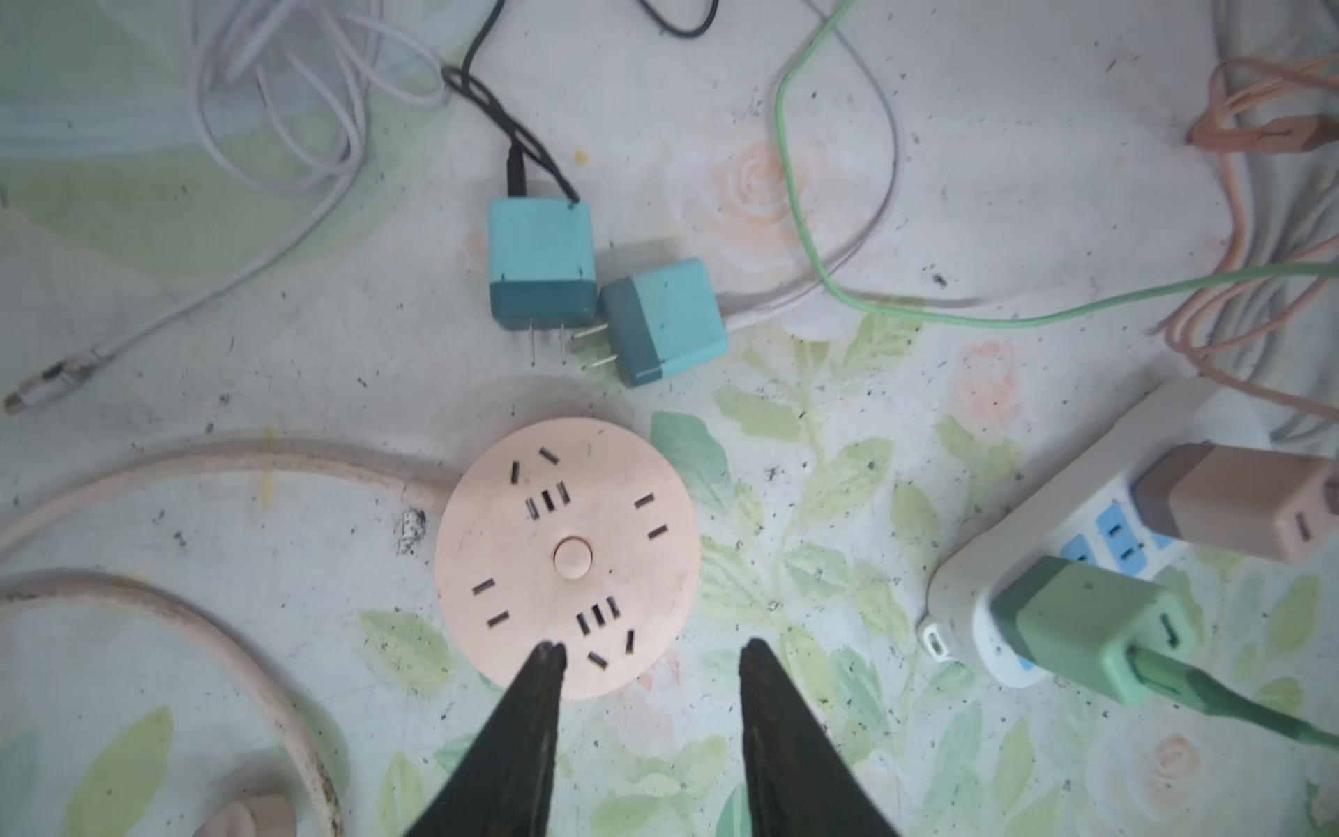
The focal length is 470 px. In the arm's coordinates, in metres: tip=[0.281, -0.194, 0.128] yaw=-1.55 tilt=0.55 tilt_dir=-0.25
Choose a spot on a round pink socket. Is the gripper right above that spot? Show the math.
Round pink socket: at (569, 559)
Where the gripper would land: (611, 560)
Offset right in the image: about -0.016 m
Offset up in the image: about 0.001 m
Image right, in the arm's axes = (cos(yaw), sin(yaw)) = (cos(-1.55), sin(-1.55)) = (0.021, -1.000)
Image up, in the arm's axes = (-sin(yaw), cos(yaw)) = (1.000, 0.021)
Move = offset right * image right + offset up * image up = -0.016 * (0.021, -1.000) + 0.001 * (1.000, 0.021) = (0.001, 0.016) m
New position = tip + move = (0.281, -0.194) + (0.001, 0.016) = (0.282, -0.178) m
Length of the move = sqrt(0.001^2 + 0.016^2) = 0.016 m
Lined up (within 0.02 m)? 0.016 < 0.02, so yes
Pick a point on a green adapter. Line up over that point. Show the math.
Green adapter: at (1079, 623)
Where the gripper would land: (611, 560)
Offset right in the image: about 0.174 m
Offset up in the image: about -0.023 m
Image right, in the arm's axes = (cos(yaw), sin(yaw)) = (cos(-1.55), sin(-1.55)) = (0.021, -1.000)
Image up, in the arm's axes = (-sin(yaw), cos(yaw)) = (1.000, 0.021)
Move = offset right * image right + offset up * image up = 0.174 * (0.021, -1.000) + (-0.023) * (1.000, 0.021) = (-0.019, -0.174) m
New position = tip + move = (0.281, -0.194) + (-0.019, -0.174) = (0.262, -0.368) m
Length of the move = sqrt((-0.019)^2 + (-0.174)^2) = 0.175 m
Lined up before moving (within 0.02 m)? 0.175 >= 0.02, so no
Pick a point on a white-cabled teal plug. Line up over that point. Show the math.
White-cabled teal plug: at (663, 323)
Where the gripper would land: (611, 560)
Offset right in the image: about 0.021 m
Offset up in the image: about 0.087 m
Image right, in the arm's axes = (cos(yaw), sin(yaw)) = (cos(-1.55), sin(-1.55)) = (0.021, -1.000)
Image up, in the arm's axes = (-sin(yaw), cos(yaw)) = (1.000, 0.021)
Move = offset right * image right + offset up * image up = 0.021 * (0.021, -1.000) + 0.087 * (1.000, 0.021) = (0.087, -0.019) m
New position = tip + move = (0.281, -0.194) + (0.087, -0.019) = (0.368, -0.213) m
Length of the move = sqrt(0.087^2 + (-0.019)^2) = 0.089 m
Lined up before moving (within 0.02 m)? 0.089 >= 0.02, so no
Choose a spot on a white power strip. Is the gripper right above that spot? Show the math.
White power strip: at (963, 586)
Where the gripper would land: (611, 560)
Offset right in the image: about 0.165 m
Offset up in the image: about -0.022 m
Image right, in the arm's axes = (cos(yaw), sin(yaw)) = (cos(-1.55), sin(-1.55)) = (0.021, -1.000)
Image up, in the arm's axes = (-sin(yaw), cos(yaw)) = (1.000, 0.021)
Move = offset right * image right + offset up * image up = 0.165 * (0.021, -1.000) + (-0.022) * (1.000, 0.021) = (-0.019, -0.165) m
New position = tip + move = (0.281, -0.194) + (-0.019, -0.165) = (0.262, -0.359) m
Length of the move = sqrt((-0.019)^2 + (-0.165)^2) = 0.166 m
Lined up (within 0.02 m)? 0.166 >= 0.02, so no
